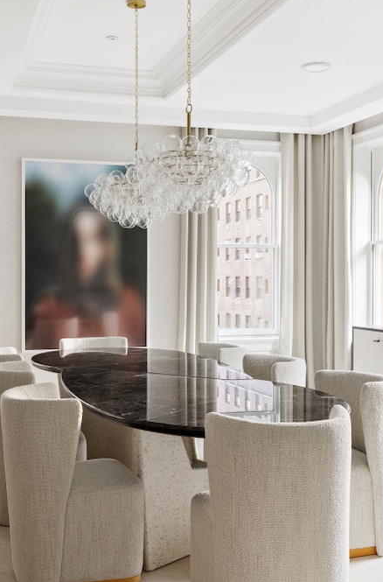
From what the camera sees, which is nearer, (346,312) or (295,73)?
(295,73)

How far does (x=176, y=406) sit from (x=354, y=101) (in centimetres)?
415

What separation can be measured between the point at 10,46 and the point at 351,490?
3431 mm

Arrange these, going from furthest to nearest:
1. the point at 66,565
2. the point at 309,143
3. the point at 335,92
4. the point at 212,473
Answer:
1. the point at 309,143
2. the point at 335,92
3. the point at 66,565
4. the point at 212,473

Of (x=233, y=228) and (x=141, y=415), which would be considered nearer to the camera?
(x=141, y=415)

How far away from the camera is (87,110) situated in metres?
6.34

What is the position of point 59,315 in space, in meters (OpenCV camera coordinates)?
(-1.23, 0.23, 6.69)

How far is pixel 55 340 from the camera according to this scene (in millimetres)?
6700

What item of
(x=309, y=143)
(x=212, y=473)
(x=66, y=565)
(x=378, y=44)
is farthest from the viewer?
(x=309, y=143)

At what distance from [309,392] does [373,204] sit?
164 inches

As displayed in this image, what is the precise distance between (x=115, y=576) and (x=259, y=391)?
39.6 inches

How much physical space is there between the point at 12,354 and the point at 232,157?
1.81 metres

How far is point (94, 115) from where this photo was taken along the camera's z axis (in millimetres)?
6411

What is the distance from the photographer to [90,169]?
674 cm

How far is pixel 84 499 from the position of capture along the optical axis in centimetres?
287

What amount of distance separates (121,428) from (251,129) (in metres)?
4.27

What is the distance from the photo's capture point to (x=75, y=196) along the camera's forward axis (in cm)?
671

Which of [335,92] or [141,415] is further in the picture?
[335,92]

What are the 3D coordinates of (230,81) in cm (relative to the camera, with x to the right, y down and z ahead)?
(31, -166, 570)

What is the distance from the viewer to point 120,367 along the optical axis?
4275 millimetres

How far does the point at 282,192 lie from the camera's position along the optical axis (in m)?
7.33

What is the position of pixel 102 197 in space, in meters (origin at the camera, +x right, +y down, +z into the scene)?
(-0.59, -0.62, 4.76)

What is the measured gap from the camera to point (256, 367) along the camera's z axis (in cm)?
442
